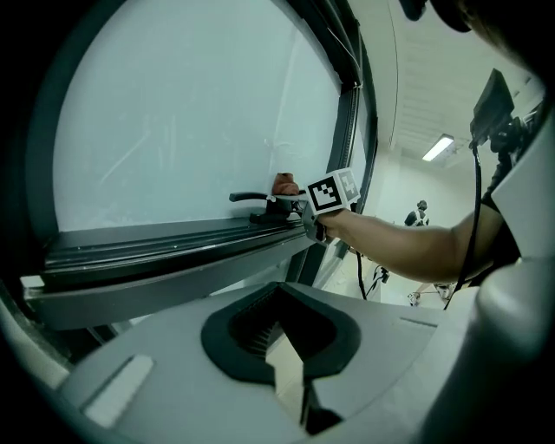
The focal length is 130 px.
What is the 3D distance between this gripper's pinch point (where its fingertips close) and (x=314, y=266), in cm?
70.8

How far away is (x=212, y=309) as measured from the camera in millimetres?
63

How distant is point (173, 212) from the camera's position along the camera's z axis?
0.604ft

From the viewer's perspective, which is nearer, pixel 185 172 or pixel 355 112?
pixel 185 172

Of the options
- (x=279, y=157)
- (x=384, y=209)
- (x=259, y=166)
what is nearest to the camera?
(x=259, y=166)

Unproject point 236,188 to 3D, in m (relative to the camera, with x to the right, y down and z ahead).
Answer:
(-0.089, -0.068, 0.266)

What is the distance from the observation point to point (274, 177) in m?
0.344

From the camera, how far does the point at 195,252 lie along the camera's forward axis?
158 millimetres

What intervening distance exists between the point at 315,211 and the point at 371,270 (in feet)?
6.369

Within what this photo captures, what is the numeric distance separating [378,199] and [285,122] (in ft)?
11.286

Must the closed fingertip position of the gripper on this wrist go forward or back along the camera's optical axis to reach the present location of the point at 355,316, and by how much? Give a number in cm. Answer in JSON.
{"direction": "back", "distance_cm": 5.5}

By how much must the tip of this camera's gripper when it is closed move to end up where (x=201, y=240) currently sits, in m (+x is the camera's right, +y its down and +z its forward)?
(-0.120, -0.024, 0.064)

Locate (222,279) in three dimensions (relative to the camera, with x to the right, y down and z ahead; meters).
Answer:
(-0.103, 0.108, 0.217)

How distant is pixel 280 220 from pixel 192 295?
0.814ft

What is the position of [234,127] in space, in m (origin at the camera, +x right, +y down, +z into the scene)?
(-0.085, -0.179, 0.214)

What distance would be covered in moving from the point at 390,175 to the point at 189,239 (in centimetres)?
387.5

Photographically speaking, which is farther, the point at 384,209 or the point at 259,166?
the point at 384,209

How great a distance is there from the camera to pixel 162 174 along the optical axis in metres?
0.153

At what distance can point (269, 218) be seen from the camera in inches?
11.79

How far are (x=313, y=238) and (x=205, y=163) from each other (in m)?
0.279

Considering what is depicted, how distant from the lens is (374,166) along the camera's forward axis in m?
2.608

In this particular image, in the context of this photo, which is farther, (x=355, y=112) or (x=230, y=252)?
(x=355, y=112)

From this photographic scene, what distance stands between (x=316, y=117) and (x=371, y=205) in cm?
321.6

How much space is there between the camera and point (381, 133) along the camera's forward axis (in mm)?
2086

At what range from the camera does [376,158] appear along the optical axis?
2548mm

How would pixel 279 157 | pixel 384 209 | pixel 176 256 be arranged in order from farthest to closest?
1. pixel 384 209
2. pixel 279 157
3. pixel 176 256

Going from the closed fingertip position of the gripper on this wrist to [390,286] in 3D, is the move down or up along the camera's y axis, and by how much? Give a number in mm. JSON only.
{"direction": "down", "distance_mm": 539}
